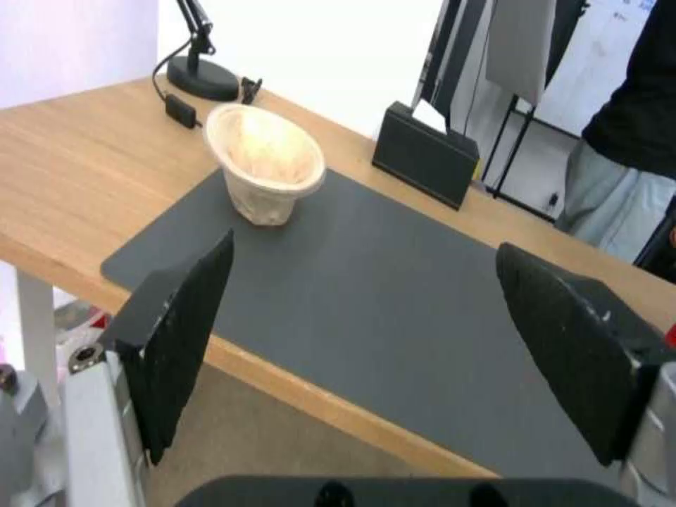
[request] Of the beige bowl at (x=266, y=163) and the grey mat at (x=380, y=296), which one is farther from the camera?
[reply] the beige bowl
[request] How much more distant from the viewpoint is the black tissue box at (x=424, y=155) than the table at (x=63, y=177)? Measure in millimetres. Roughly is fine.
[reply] 295 millimeters
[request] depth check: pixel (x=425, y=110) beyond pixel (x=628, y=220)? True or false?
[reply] false
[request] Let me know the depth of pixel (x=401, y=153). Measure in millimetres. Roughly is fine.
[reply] 675 millimeters
